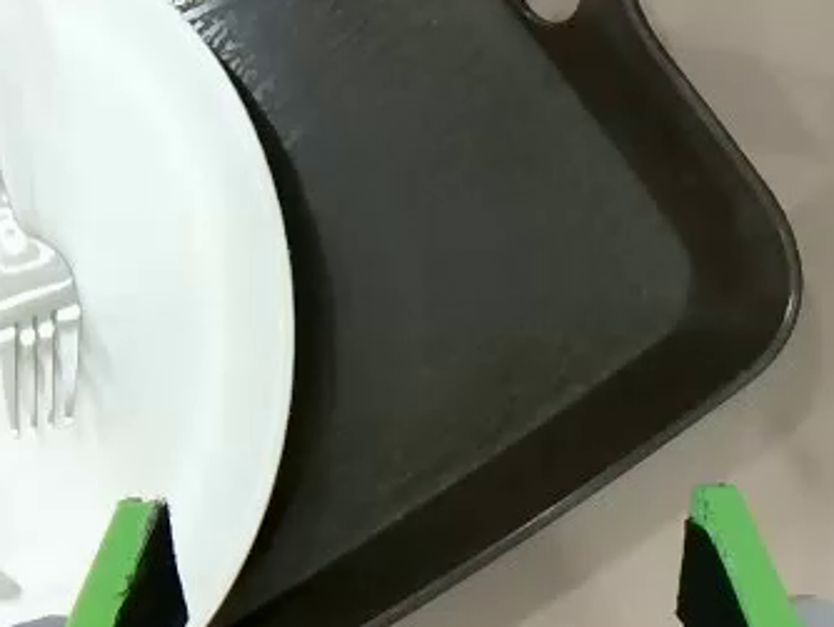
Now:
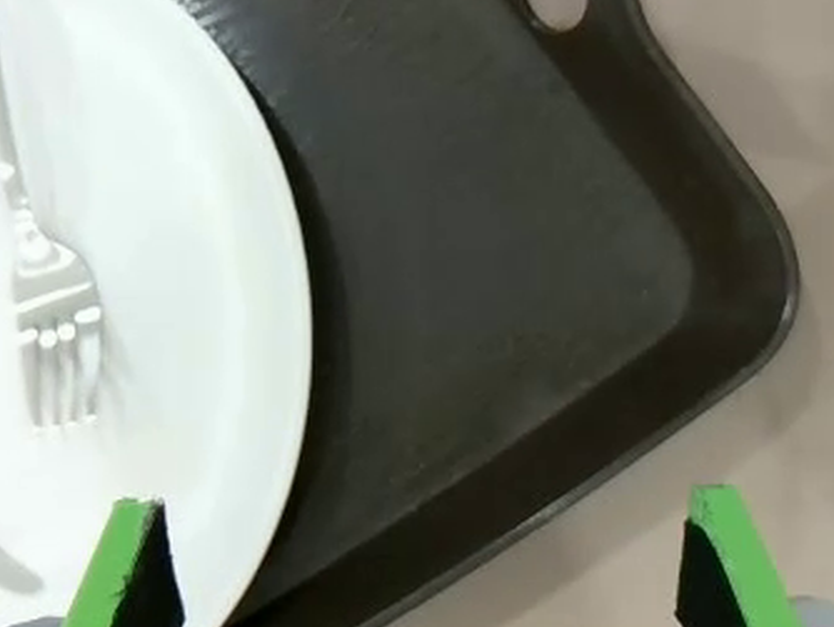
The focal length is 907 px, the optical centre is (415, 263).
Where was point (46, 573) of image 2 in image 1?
[23, 580]
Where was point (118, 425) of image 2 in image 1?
[98, 427]
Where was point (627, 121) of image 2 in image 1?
[624, 116]
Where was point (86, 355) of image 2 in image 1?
[65, 354]
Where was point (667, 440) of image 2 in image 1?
[665, 447]
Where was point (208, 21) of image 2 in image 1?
[194, 14]
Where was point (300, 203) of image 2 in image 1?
[285, 199]
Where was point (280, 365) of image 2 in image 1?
[263, 367]
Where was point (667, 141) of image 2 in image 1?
[665, 137]
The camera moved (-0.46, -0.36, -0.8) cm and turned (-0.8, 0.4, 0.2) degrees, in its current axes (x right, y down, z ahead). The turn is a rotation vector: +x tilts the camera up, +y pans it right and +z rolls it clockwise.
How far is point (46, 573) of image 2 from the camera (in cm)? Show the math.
In image 1: (23, 580)
Lens distortion: too large to triangulate
Estimated depth ≈ 24.8 cm
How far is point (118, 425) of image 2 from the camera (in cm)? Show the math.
In image 1: (98, 427)
Lens distortion: too large to triangulate
Estimated depth ≈ 25.1 cm
